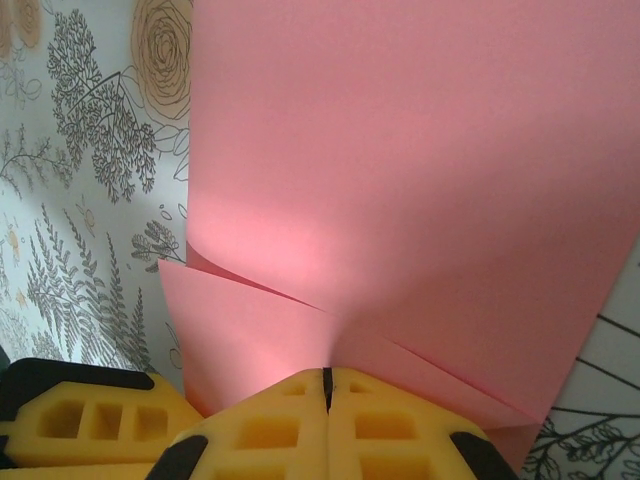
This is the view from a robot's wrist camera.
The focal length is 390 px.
[request] What depth does the camera see the paper at pixel [420, 170] at (millimetres)? Answer in JSON.
[reply] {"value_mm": 71}
[request] Depth to the spot at [140, 131], please. I need it in millimetres. Answer in JSON.
[reply] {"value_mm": 127}
[request] What's the camera depth reading for the spot at [284, 308] (millimetres)? Answer in JSON.
[reply] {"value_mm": 99}
[request] What's the z-distance of the spot at [189, 224] from the camera (millimetres)? Answer in JSON.
[reply] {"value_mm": 119}
[request] camera to the spot at [491, 147] distance pls
I need it in millimetres. Answer in JSON.
[reply] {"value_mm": 63}
